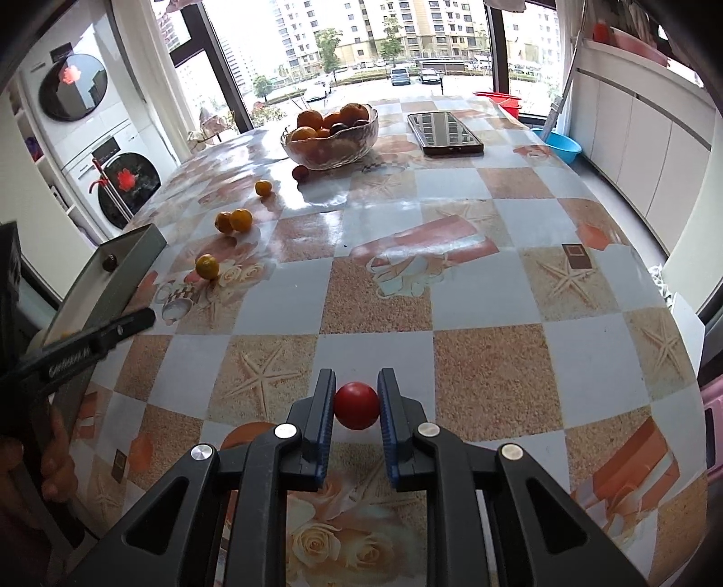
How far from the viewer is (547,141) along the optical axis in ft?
3.773

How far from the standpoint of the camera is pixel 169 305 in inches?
8.59

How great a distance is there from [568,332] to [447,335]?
0.248 feet

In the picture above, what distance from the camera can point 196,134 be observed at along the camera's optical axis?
1239mm

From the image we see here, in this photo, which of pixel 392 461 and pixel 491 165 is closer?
pixel 392 461

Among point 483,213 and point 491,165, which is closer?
point 483,213

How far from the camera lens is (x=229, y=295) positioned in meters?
0.203

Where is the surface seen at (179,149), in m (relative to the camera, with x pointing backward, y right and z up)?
(-1.386, -1.191, 1.089)

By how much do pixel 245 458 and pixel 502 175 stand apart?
0.296 meters

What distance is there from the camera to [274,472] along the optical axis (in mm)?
60

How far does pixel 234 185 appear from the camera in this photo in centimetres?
34.5

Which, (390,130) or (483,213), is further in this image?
(390,130)

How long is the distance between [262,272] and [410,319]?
122mm

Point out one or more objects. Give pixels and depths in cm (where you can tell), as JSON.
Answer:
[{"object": "glass bowl", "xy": [330, 135]}, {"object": "checked table", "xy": [488, 271], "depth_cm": 16.3}]

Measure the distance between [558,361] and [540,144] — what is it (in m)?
0.306

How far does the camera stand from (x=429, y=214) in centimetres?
20.8

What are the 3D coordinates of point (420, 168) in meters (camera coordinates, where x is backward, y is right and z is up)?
(-0.258, 0.069, 0.146)

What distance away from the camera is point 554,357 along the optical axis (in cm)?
12.0
